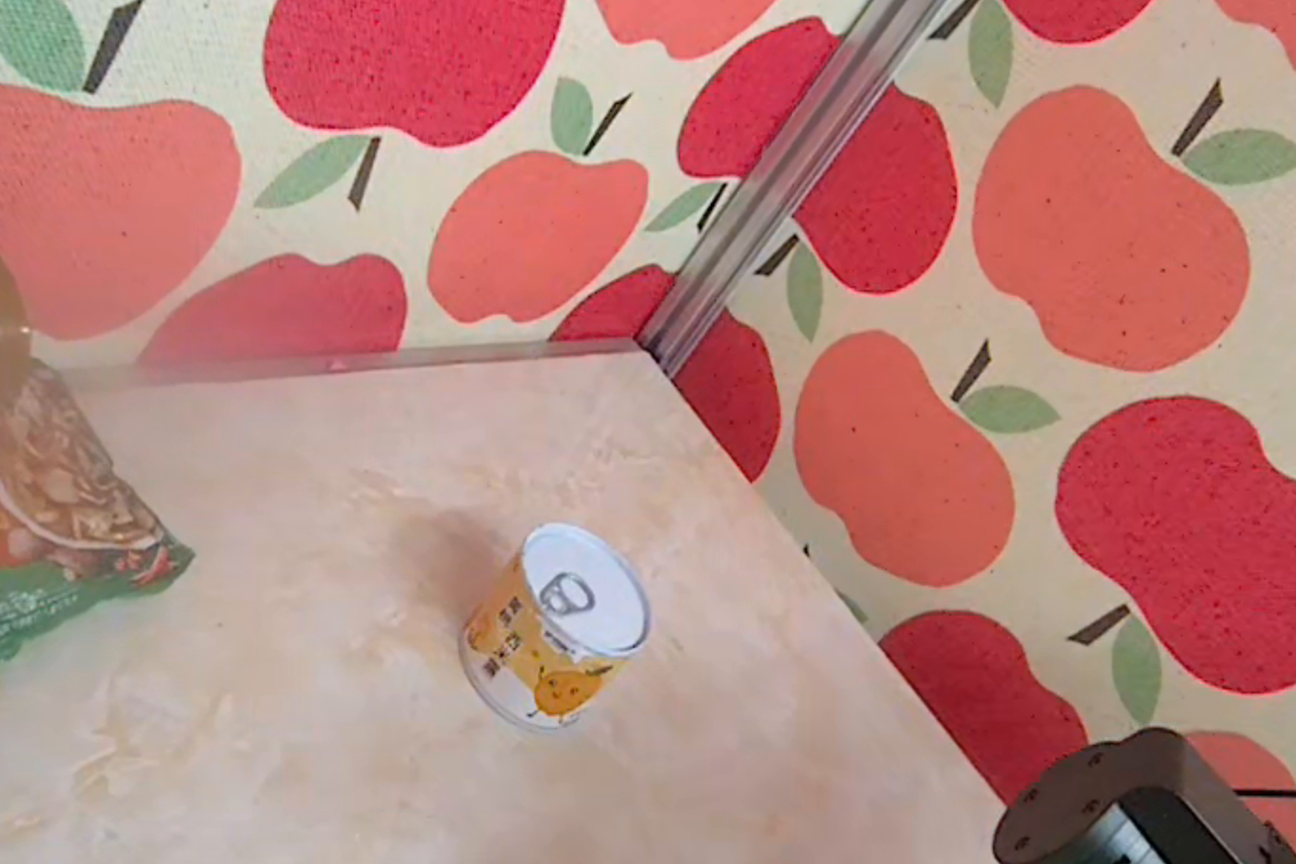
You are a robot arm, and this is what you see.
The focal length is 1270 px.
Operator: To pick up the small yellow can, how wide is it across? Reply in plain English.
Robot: The small yellow can has a width of 9.3 cm.
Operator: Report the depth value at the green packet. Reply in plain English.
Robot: Seen from the camera, the green packet lies at a depth of 49.4 cm.
